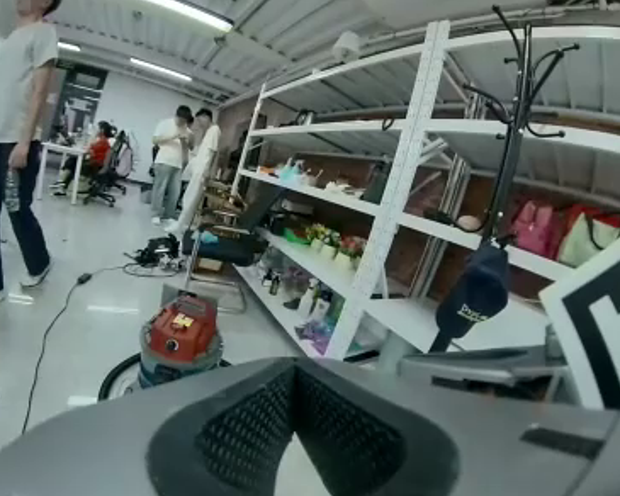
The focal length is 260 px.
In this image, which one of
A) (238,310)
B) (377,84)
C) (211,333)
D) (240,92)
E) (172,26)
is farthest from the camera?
(240,92)

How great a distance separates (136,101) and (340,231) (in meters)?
6.000

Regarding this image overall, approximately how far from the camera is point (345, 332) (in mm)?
1262

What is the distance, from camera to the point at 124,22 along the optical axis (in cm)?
264.9

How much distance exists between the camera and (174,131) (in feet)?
9.737

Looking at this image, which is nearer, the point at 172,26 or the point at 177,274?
the point at 177,274

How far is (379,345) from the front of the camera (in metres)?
1.709

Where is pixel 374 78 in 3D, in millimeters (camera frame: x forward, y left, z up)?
(1531, -459, 1150)

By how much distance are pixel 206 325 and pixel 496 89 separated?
74.07 inches

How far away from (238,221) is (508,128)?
6.224 ft

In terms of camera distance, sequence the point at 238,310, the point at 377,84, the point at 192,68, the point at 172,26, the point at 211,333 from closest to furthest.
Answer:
the point at 211,333
the point at 377,84
the point at 238,310
the point at 172,26
the point at 192,68

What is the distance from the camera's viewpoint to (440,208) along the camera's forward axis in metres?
1.515

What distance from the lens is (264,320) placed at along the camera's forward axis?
1926 millimetres

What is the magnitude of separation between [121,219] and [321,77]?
302.9cm

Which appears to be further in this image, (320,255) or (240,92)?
(240,92)

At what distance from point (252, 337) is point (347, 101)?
6.819 ft

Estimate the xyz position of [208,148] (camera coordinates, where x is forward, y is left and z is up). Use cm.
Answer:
(307.1, 133.9, 131.0)

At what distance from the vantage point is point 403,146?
1102mm

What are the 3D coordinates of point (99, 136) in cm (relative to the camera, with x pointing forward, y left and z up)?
(284.6, 306.5, 160.0)

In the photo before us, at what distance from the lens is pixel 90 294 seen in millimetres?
1356

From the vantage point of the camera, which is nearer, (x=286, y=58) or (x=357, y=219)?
(x=357, y=219)

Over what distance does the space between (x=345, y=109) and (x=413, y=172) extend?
159.2 cm

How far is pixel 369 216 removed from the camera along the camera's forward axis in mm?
2014
